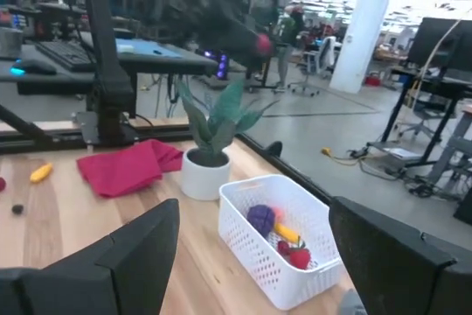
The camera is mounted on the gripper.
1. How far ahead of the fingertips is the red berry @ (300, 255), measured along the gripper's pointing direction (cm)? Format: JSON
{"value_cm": 25.8}
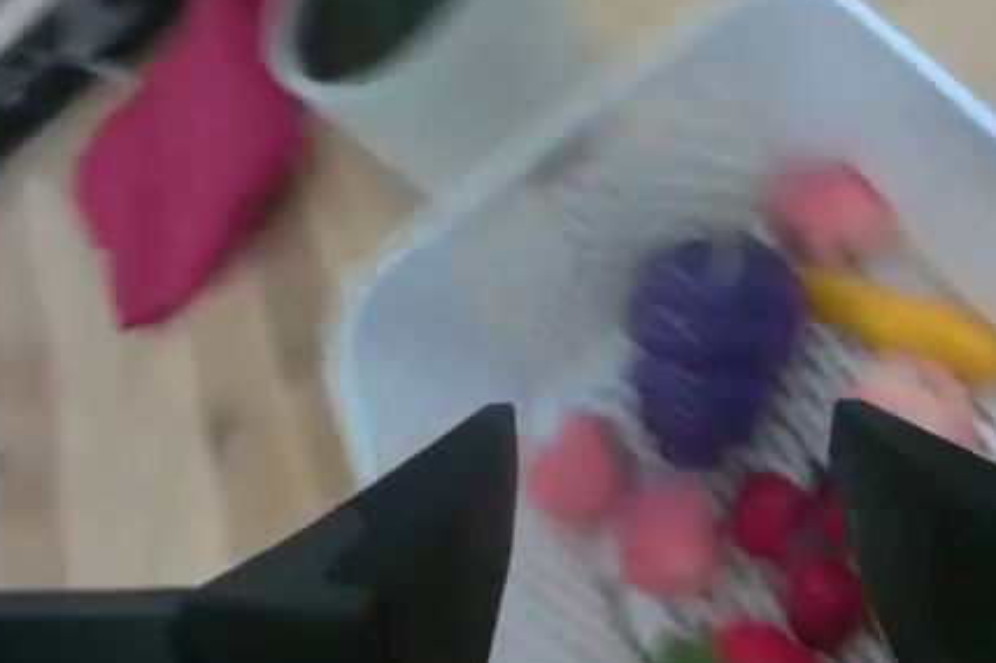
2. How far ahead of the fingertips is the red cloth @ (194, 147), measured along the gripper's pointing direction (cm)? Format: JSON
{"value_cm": 26.5}
